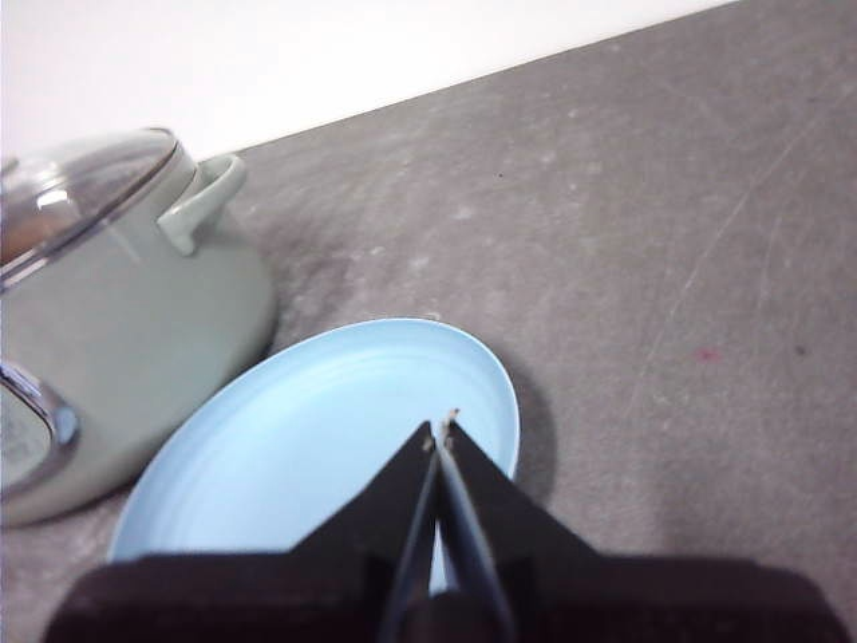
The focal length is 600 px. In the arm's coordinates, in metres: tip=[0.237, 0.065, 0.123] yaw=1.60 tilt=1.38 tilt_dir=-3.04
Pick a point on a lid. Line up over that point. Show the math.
Lid: at (58, 190)
Spot straight below the gripper: below the image
Offset right in the image ~ -0.271 m
Offset up in the image ~ 0.302 m
Image right, in the arm's axes = (cos(yaw), sin(yaw)) = (cos(1.60), sin(1.60)) = (-0.029, 1.000)
Image up, in the arm's axes = (-sin(yaw), cos(yaw)) = (-1.000, -0.029)
Move = offset right * image right + offset up * image up = -0.271 * (-0.029, 1.000) + 0.302 * (-1.000, -0.029) = (-0.294, -0.280) m
Goal = tip + move = (0.237, 0.065) + (-0.294, -0.280) = (-0.057, -0.215) m
Length of the move = sqrt((-0.294)**2 + (-0.280)**2) = 0.406 m
Already lined up (within 0.02 m)? 0.406 >= 0.02, so no
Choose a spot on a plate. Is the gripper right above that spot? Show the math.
Plate: at (296, 436)
Spot straight below the gripper: below the image
Offset right in the image ~ -0.116 m
Offset up in the image ~ 0.141 m
Image right, in the arm's axes = (cos(yaw), sin(yaw)) = (cos(1.60), sin(1.60)) = (-0.029, 1.000)
Image up, in the arm's axes = (-sin(yaw), cos(yaw)) = (-1.000, -0.029)
Move = offset right * image right + offset up * image up = -0.116 * (-0.029, 1.000) + 0.141 * (-1.000, -0.029) = (-0.138, -0.120) m
Goal = tip + move = (0.237, 0.065) + (-0.138, -0.120) = (0.099, -0.055) m
Length of the move = sqrt((-0.138)**2 + (-0.120)**2) = 0.183 m
Lined up (within 0.02 m)? 0.183 >= 0.02, so no
